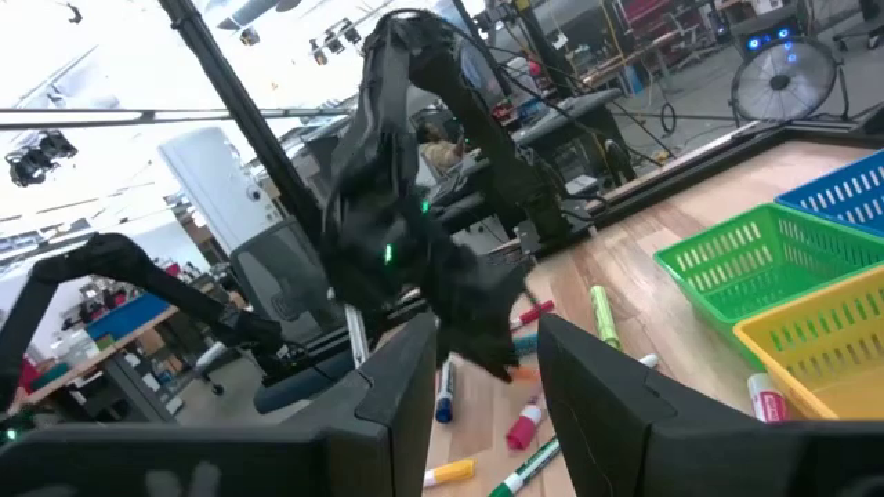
> fingertips to the orange highlighter @ (456, 471), full move in tool frame pls
Roughly is fine.
left: 1 millimeter / down: 250 millimeters / forward: 193 millimeters
> If the end effector travels 400 millimeters straight along where it's pointed, does it stop short of the blue basket @ (843, 198)? (yes/no)
no
> How far is the blue basket @ (843, 198) laterally from where the fingertips are? Roughly is fine.
right: 340 millimeters
